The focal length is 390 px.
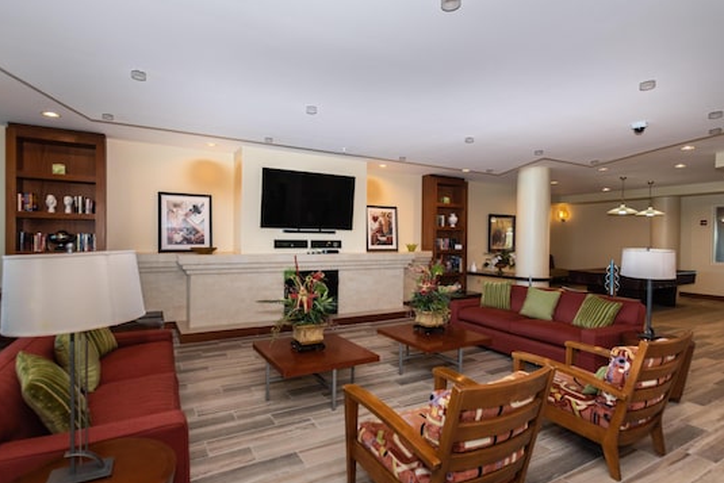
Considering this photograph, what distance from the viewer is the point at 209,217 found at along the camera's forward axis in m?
6.29

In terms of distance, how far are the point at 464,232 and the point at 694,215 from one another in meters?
6.31

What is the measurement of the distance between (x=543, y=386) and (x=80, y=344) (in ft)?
9.78

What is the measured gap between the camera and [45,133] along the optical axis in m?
4.89

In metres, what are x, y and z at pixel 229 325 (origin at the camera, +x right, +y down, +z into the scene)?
(-2.00, 1.27, 5.80)

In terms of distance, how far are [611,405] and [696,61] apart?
2.68 m

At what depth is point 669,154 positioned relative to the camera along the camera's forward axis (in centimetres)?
610

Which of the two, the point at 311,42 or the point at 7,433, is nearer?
the point at 7,433

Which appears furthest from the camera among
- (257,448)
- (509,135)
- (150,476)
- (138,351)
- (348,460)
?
(509,135)

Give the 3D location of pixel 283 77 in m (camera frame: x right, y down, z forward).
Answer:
(-0.69, -1.45, 3.39)

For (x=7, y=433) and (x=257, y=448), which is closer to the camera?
(x=7, y=433)

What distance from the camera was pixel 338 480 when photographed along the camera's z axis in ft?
7.78

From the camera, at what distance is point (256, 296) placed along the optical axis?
6.09 metres

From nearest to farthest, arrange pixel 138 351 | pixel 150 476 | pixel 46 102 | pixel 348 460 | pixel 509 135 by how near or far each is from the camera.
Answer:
pixel 150 476 < pixel 348 460 < pixel 138 351 < pixel 46 102 < pixel 509 135

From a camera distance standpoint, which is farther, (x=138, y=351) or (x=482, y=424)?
(x=138, y=351)

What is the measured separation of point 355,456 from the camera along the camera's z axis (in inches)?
88.7

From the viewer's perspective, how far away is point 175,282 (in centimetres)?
598

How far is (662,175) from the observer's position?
7990 mm

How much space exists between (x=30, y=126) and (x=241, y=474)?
16.8 feet

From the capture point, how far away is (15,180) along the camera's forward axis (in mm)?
4771

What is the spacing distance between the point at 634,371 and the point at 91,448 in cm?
287

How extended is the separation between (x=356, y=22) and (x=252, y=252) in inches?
169

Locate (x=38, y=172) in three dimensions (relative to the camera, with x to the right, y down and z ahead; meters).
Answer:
(-4.20, -0.90, 4.94)
